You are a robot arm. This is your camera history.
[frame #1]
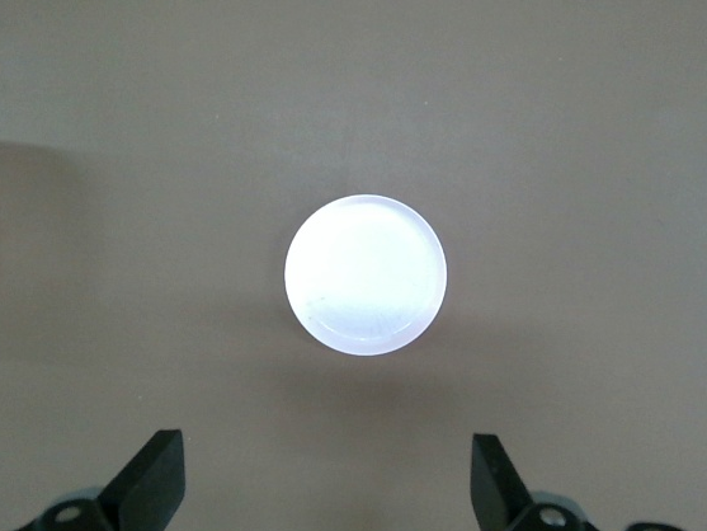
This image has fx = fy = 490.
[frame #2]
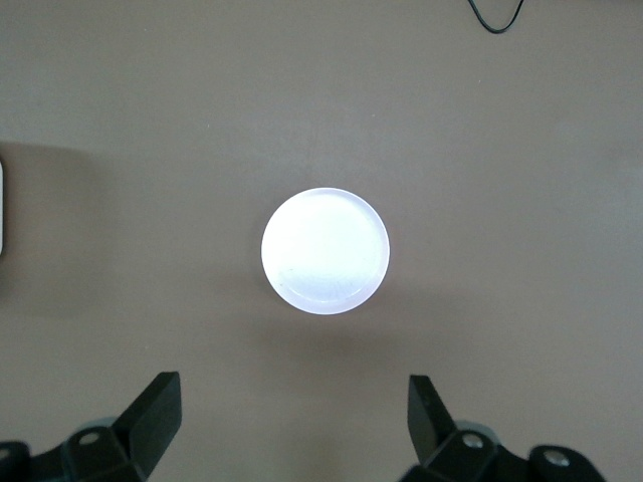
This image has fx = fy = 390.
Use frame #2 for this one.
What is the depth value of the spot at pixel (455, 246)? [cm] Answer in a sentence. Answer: The spot at pixel (455, 246) has a depth from the camera of 57.7 centimetres.
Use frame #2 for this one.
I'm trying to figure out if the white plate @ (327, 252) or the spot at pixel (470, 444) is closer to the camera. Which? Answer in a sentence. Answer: Looking at the white plate @ (327, 252) and the spot at pixel (470, 444), the camera sits closer to the spot at pixel (470, 444).
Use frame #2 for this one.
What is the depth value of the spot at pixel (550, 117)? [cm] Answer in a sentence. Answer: The spot at pixel (550, 117) has a depth from the camera of 55.8 centimetres.
